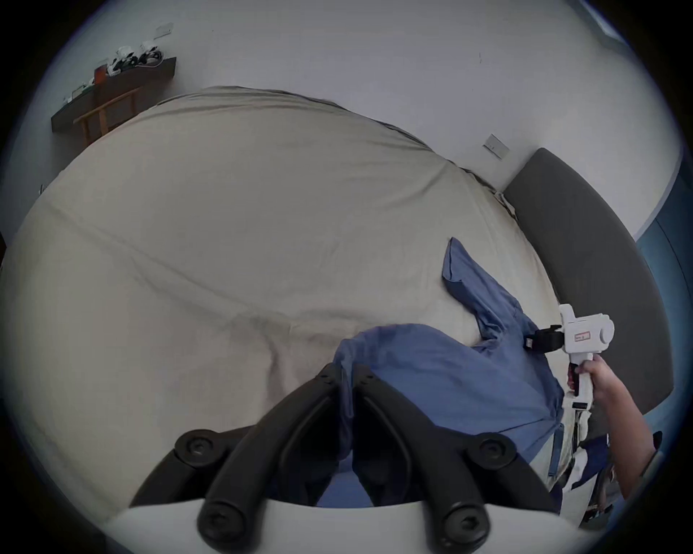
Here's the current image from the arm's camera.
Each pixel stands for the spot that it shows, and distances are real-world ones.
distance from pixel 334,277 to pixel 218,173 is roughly 26.8 centimetres
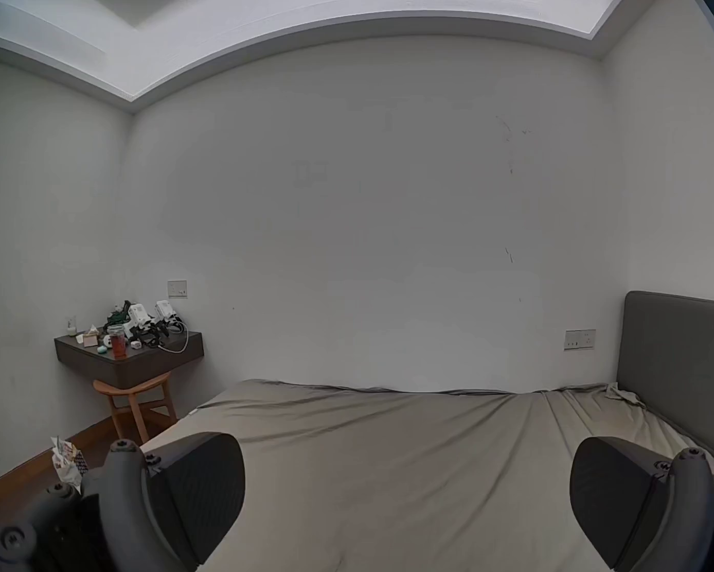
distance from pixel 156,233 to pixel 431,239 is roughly 167.8 centimetres
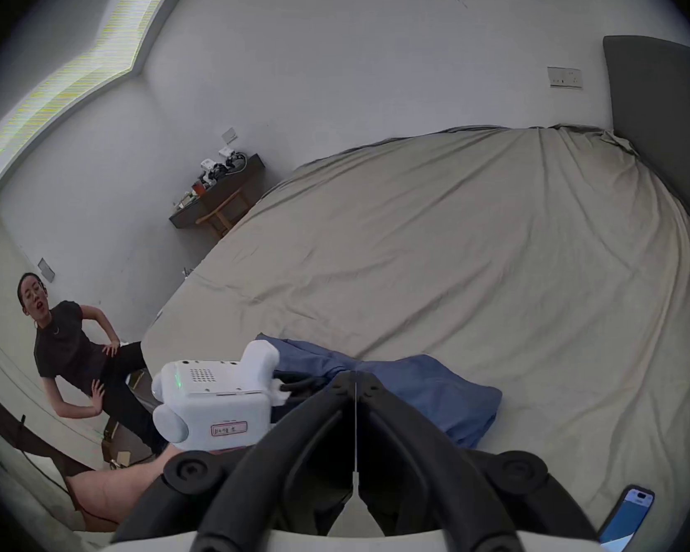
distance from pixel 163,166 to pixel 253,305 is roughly 217.9 centimetres
